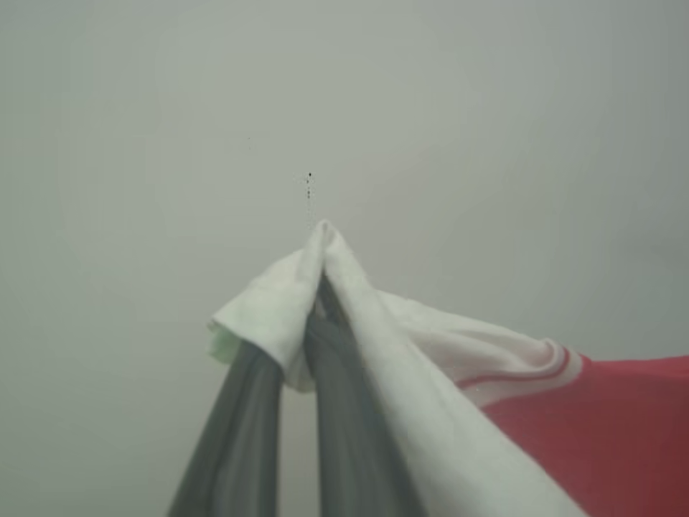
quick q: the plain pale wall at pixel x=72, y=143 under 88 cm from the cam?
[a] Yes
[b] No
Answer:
a
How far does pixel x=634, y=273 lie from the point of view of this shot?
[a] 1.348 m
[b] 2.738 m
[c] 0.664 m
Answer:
c
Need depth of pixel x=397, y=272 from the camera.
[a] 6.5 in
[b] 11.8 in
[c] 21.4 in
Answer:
c
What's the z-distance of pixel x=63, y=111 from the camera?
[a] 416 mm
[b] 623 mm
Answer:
a
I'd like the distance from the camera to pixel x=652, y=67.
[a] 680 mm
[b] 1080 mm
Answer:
a
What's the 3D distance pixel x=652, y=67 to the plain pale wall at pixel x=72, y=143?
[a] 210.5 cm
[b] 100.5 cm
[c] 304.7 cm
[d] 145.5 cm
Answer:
b
